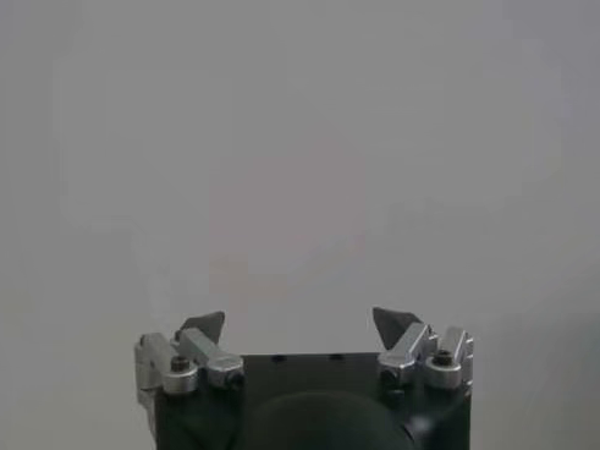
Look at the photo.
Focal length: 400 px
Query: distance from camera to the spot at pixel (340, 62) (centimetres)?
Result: 52.0 cm from the camera.
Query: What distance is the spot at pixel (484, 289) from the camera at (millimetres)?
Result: 509 mm or so.
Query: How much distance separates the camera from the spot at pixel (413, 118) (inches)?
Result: 21.0 in.
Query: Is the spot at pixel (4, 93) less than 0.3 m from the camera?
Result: no
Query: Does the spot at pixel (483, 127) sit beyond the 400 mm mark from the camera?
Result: yes
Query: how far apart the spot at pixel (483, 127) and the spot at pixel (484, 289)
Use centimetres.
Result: They're about 21.3 cm apart.
